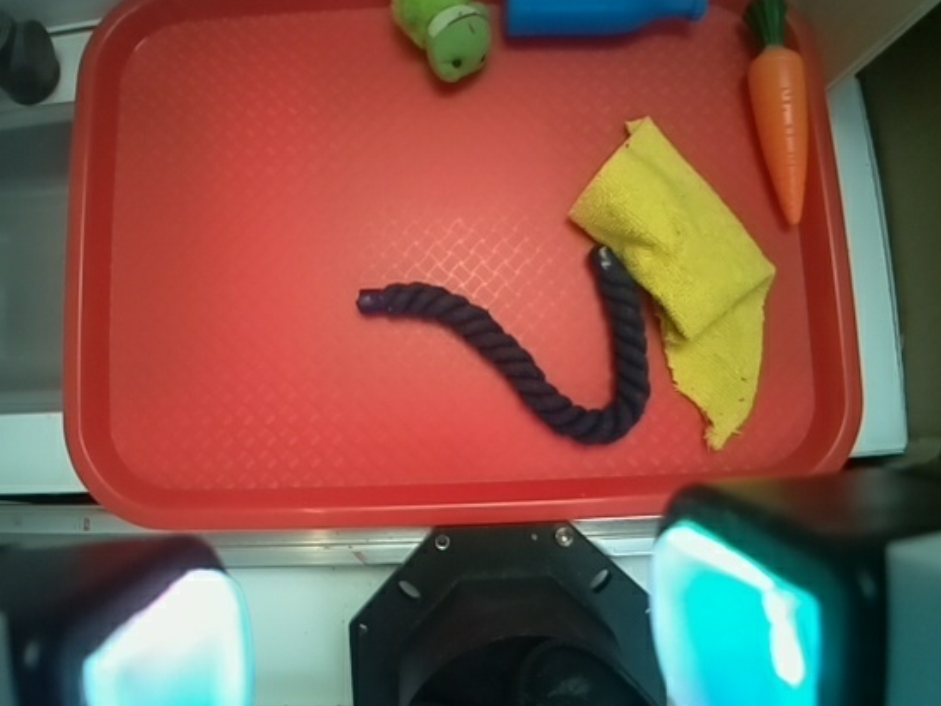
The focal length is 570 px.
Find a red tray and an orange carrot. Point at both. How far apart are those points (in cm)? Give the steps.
Red tray: pixel (244, 381), depth ≈ 28.9 cm
Orange carrot: pixel (777, 103), depth ≈ 28.0 cm
Gap in the image plane ≈ 31.0 cm
Depth gap = 28.9 − 28.0 = 0.9 cm
Total distance = √(gap in the image plane² + depth gap²) = √(31.0² + 0.9²) = 31.0 cm
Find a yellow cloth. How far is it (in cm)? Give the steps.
Pixel: (696, 259)
Opposite edges: (616, 150), (756, 382)
Size in pixels = √((756 − 616)² + (382 − 150)²) = 271 px
True size ≈ 13.5 cm
Distance from the camera = focal length × true size ÷ size in pixels = 570 × 13.5 ÷ 271 = 28.4 cm
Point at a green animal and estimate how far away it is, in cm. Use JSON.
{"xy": [443, 16], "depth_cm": 27.5}
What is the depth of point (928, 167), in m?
0.271
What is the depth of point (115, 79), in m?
0.302
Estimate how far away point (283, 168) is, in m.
0.300
